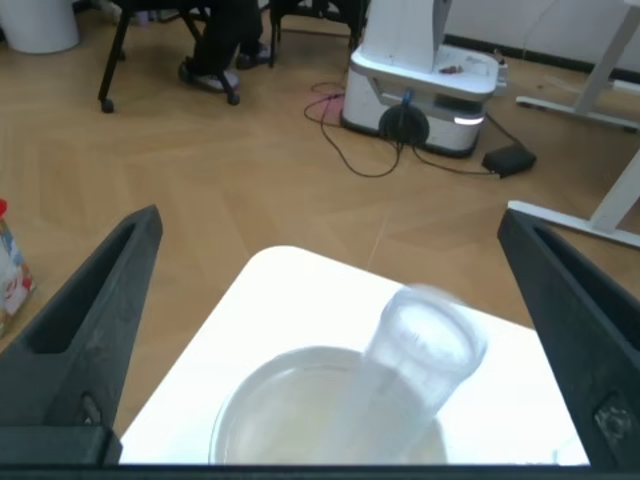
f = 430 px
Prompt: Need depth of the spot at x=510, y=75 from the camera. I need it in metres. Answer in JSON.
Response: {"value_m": 2.53}

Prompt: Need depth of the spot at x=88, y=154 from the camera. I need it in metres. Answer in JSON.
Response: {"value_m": 1.56}

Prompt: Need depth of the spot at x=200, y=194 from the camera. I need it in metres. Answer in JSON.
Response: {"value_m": 1.46}

